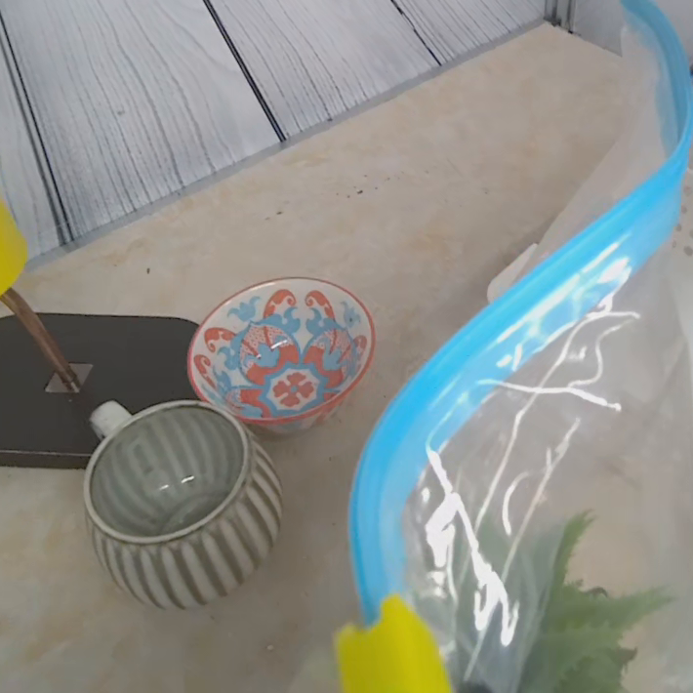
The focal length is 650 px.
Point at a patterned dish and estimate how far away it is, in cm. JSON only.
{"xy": [281, 351], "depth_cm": 44.5}
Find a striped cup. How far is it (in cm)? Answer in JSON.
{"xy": [183, 502], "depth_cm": 37.5}
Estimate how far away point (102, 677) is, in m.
0.342
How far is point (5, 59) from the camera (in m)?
0.505
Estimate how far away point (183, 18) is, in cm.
59.1
